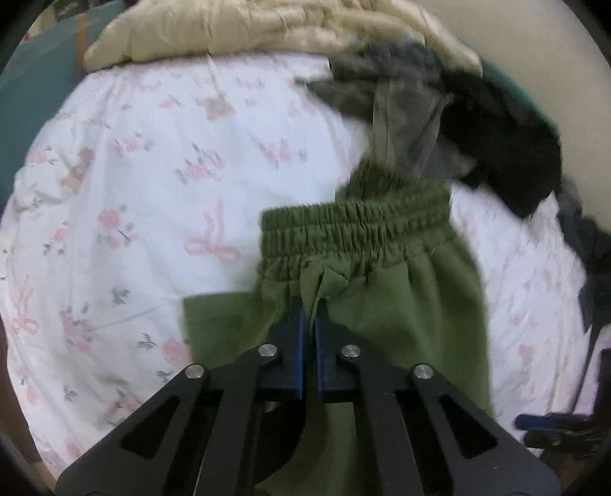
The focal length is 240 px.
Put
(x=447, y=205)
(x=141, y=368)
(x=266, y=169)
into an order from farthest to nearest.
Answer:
(x=266, y=169) > (x=447, y=205) > (x=141, y=368)

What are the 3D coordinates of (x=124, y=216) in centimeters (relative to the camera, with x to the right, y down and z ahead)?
(-17.3, -2.8, 17.3)

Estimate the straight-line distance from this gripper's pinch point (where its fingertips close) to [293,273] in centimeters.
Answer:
2.9

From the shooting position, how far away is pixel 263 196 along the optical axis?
0.222 m

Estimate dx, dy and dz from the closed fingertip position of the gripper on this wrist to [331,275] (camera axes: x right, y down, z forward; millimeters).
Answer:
(16, -17, 13)

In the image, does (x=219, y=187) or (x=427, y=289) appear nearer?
(x=427, y=289)

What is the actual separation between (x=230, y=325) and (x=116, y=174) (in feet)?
0.668

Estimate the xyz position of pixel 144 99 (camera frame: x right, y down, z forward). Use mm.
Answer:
(-244, -221, 240)

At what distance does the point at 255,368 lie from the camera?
0.070 metres

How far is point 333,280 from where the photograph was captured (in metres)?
0.143

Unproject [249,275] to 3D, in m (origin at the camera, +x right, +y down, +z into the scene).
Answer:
(-0.047, 0.024, 0.189)

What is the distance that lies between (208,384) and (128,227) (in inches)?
7.17

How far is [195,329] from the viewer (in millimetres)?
156

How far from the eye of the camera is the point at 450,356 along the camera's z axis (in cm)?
13.6

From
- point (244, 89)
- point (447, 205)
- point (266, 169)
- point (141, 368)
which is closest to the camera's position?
point (141, 368)

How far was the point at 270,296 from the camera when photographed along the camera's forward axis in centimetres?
14.8

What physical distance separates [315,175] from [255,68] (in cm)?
27.8

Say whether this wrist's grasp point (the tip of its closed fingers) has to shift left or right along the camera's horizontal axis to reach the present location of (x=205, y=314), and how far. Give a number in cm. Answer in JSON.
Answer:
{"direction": "left", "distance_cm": 7.6}

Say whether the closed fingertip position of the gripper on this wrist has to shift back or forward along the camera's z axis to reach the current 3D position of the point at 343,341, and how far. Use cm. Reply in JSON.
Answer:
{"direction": "back", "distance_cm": 4.2}

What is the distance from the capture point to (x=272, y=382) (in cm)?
6.8

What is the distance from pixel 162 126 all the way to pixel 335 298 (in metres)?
0.281

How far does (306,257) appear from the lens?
0.156 metres

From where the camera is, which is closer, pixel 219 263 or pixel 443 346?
pixel 443 346

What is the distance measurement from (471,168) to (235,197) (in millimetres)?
336

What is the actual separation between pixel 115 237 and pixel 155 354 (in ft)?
0.366

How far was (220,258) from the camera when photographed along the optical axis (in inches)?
7.37
